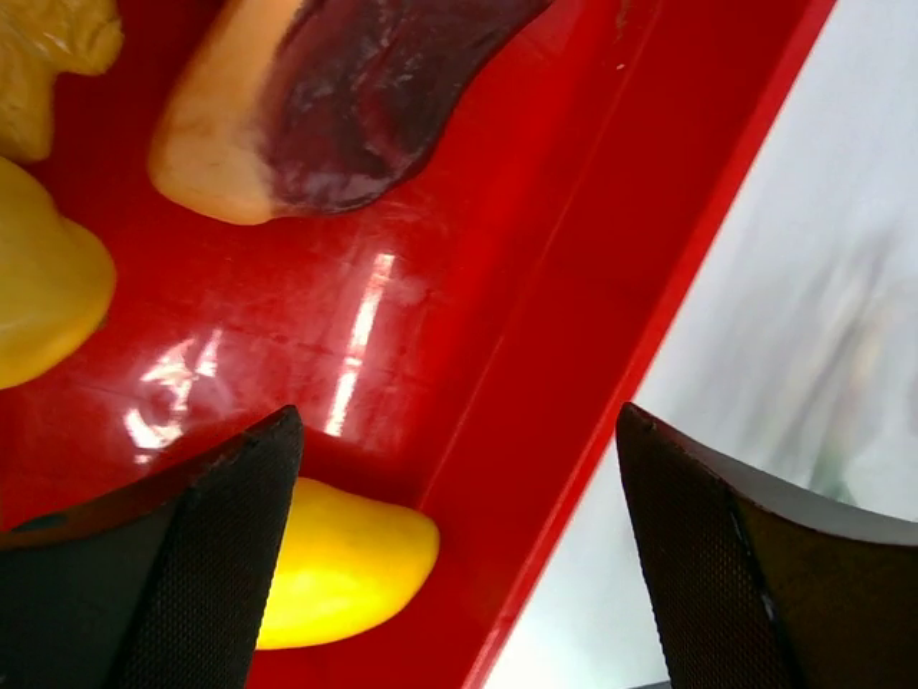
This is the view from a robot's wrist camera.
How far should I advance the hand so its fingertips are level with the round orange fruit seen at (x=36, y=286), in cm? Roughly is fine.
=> 2 cm
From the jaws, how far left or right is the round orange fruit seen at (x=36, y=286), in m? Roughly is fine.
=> 0.11 m to the left
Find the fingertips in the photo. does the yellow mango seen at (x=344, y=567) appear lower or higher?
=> lower
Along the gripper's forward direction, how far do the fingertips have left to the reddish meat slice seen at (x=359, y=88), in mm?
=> 106 mm
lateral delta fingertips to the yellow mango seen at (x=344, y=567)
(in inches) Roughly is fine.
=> 2 in to the left
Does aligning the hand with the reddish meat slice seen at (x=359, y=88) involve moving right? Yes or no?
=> no
